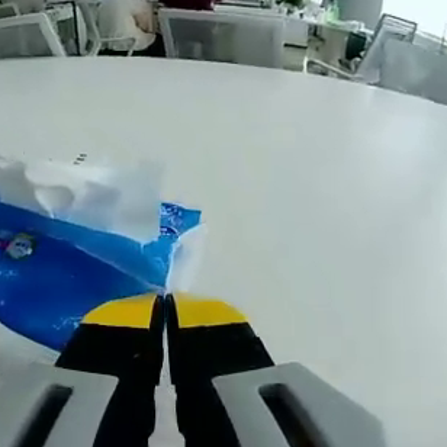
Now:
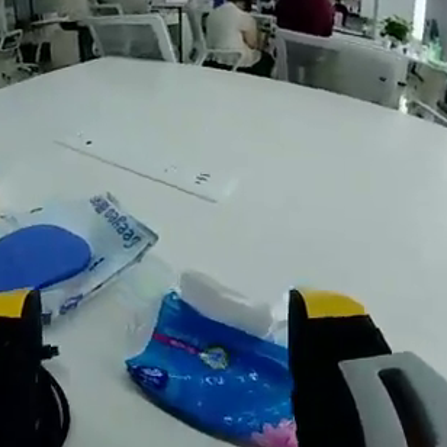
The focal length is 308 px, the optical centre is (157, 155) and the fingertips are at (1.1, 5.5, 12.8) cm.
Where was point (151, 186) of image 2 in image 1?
[38, 174]
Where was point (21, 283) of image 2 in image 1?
out of view
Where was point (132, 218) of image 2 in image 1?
[24, 208]
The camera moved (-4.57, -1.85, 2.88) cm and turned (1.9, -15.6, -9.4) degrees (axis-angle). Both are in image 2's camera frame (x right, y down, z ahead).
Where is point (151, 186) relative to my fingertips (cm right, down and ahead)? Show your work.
In image 1: (38, 174)
Lens distortion: too large to triangulate
Depth by eye ≈ 39.0 cm
Right of the camera = (x − centre x) × depth / focal length = (151 − 157) × 39.0 / 308 = -0.8 cm
Down from the camera = (y − centre y) × depth / focal length = (186 − 155) × 39.0 / 308 = 3.9 cm
Offset = (right, down, depth) − fingertips = (-0.8, 3.9, 39.0) − (1.1, 5.5, 12.8) = (-1.9, -1.6, 26.2) cm
Between the fingers? no
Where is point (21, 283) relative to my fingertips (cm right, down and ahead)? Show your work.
In image 1: out of view, so can't triangulate
Depth by eye ≈ 23.2 cm
Right of the camera ≈ -11.8 cm
Down from the camera ≈ 11.1 cm
Offset = (right, down, depth) − fingertips = (-11.8, 11.1, 23.2) − (1.1, 5.5, 12.8) = (-12.9, 5.6, 10.4) cm
Between the fingers? no
